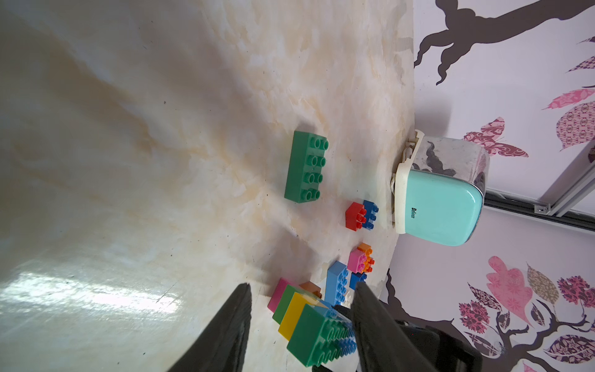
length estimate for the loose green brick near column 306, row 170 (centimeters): 6
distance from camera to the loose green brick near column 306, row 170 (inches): 8
